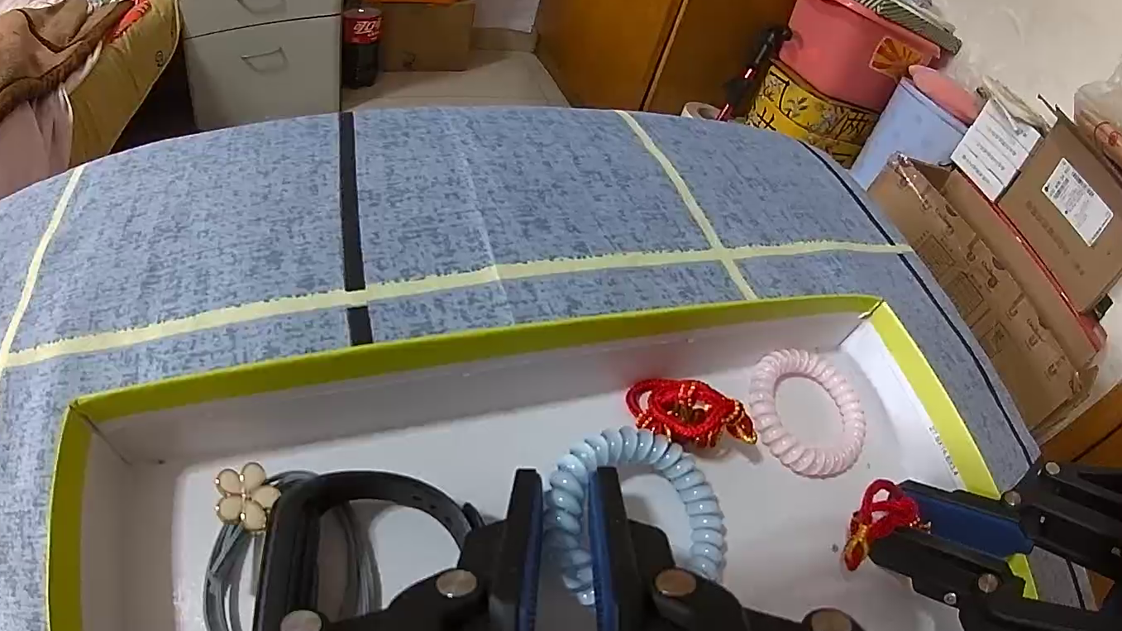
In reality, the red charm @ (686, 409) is 2cm wide.
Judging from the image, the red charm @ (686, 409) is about 4cm long.
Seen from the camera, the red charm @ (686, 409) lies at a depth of 15cm.
